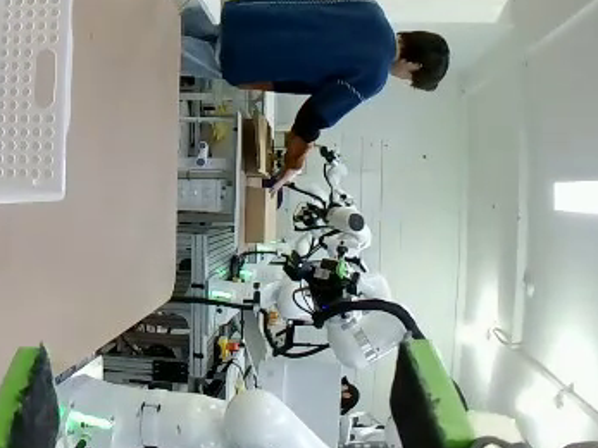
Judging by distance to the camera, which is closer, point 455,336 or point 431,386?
point 431,386

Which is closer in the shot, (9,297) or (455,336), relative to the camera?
(9,297)

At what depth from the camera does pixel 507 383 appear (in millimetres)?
4650

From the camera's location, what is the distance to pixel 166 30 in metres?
1.35

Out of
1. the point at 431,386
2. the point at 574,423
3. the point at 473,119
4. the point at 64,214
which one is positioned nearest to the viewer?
the point at 431,386

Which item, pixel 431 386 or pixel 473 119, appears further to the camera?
pixel 473 119

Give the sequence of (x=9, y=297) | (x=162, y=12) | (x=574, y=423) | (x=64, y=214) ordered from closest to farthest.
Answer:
(x=9, y=297), (x=64, y=214), (x=162, y=12), (x=574, y=423)

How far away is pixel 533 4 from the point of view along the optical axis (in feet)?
13.49

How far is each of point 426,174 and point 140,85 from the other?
444.2cm

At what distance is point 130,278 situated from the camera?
1.23 m

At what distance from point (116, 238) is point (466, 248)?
4.75 metres

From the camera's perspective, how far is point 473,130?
16.903ft

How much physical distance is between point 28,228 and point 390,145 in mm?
4773

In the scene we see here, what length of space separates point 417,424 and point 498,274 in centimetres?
533.2

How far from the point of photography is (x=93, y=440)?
98.9 cm

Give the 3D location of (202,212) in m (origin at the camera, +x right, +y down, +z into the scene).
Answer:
(-0.502, -0.056, 3.245)

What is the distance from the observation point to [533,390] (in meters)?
4.14

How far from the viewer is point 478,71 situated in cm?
510.1

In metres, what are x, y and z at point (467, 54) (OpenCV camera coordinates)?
(1.472, -1.405, 5.087)

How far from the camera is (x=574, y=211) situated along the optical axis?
3.66 meters

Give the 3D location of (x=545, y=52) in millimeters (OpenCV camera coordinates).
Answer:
(1760, -1147, 4059)

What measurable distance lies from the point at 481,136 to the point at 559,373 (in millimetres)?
2133

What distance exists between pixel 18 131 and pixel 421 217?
507.4cm
